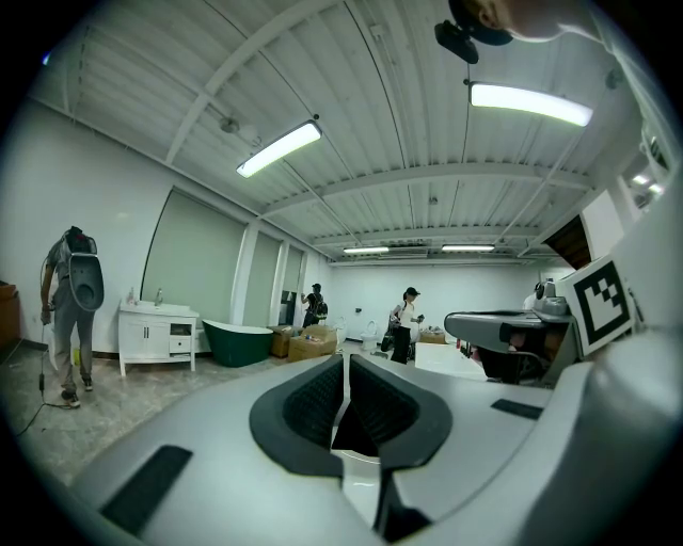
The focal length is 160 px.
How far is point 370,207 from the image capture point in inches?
110.68

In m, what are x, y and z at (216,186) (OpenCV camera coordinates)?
(-2.123, -1.478, 2.037)

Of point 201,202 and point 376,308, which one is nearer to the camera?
point 201,202

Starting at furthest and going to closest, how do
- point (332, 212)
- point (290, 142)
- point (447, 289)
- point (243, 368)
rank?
point (447, 289) > point (332, 212) > point (243, 368) > point (290, 142)

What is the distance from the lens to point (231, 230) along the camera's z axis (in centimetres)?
270.4

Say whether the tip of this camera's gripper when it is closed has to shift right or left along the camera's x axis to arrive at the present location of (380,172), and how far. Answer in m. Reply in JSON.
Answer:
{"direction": "right", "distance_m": 0.470}

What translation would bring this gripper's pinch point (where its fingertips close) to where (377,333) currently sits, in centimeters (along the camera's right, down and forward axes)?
(93.0, 164.0, 441.9)

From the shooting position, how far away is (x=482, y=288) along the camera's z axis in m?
3.673

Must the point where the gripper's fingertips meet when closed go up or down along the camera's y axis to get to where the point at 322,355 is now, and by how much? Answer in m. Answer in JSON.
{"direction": "down", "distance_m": 1.384}

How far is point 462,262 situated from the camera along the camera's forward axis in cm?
382.1

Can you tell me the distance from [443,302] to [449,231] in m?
2.058

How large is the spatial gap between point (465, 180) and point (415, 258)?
2.668 metres

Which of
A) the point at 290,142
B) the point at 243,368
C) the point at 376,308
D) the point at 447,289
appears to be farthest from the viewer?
the point at 376,308

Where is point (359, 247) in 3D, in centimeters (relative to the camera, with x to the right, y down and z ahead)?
(35.8, -71.0, 408.9)

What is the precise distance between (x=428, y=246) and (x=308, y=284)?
11.301 feet

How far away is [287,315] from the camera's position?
4.172 m

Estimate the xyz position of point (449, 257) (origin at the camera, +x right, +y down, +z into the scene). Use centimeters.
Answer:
(299.3, -51.8, 414.3)

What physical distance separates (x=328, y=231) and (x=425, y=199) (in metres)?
2.399

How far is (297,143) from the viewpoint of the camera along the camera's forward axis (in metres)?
1.249

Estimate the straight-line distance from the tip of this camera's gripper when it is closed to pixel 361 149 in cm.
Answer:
217.1

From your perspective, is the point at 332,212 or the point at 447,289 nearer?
the point at 332,212

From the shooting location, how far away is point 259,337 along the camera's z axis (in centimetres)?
242.5

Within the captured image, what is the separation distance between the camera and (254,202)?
275.0cm

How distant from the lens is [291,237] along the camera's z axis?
4.084m

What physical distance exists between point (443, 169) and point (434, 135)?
450 mm

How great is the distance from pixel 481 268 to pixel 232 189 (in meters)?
6.182

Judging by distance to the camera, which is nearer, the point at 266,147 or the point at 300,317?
the point at 266,147
